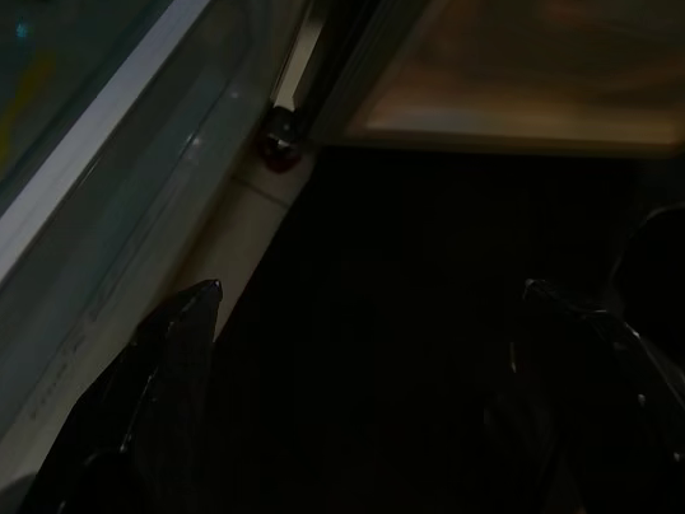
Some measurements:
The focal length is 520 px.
> need distance the point at (354, 503) to the point at (181, 330)
Give it in cm. No need to be exact.
40
> Tell me if the point at (452, 97) is farther away than the point at (211, 164).
yes
> How long would a straight line from the point at (276, 43) to the point at (211, 164) be, in cm? No need to be exact.
11
> How far away from the viewer does the point at (405, 112) sit, in cm? No need to be exact.
48
